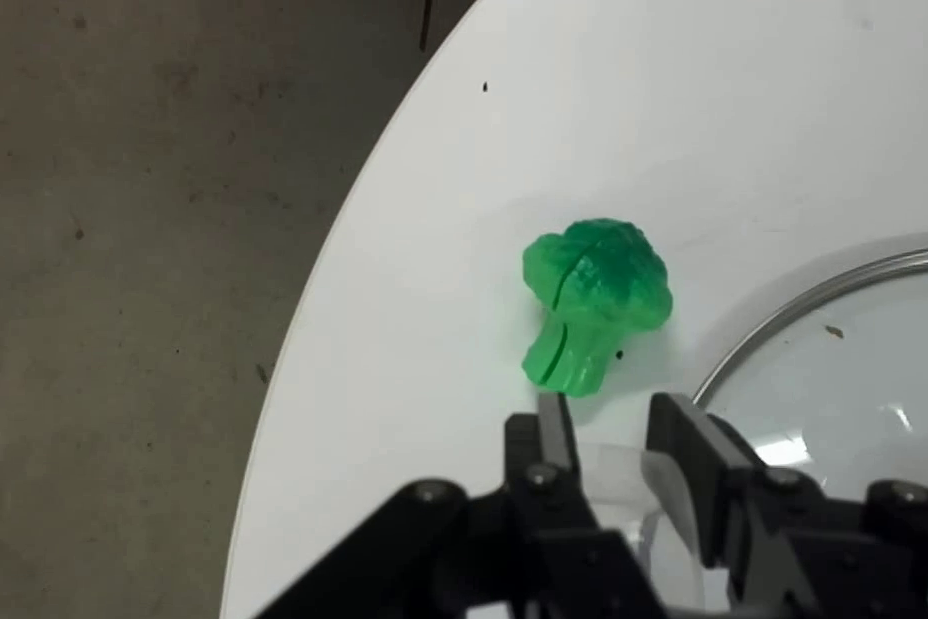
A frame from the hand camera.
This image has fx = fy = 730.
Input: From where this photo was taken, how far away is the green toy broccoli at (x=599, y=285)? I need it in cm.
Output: 23 cm.
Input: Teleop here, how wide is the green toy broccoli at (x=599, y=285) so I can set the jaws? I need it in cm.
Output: 4 cm.
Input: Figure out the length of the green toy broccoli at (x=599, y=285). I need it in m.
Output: 0.06 m.
